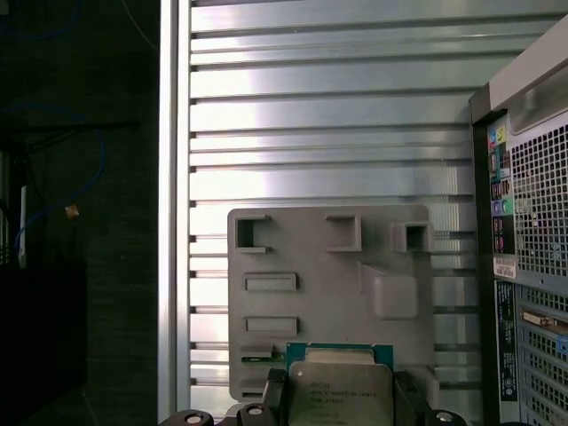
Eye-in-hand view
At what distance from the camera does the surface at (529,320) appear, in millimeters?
292 mm, roughly.

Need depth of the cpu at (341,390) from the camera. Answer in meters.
It's 0.147 m away.

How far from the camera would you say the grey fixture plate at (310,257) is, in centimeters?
Approximately 38.0 cm.

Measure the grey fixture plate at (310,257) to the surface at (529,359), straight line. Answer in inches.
Around 8.4 in, point to point.

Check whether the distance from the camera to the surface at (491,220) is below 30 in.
yep

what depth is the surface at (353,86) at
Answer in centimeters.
It's roughly 38.5 cm from the lens.

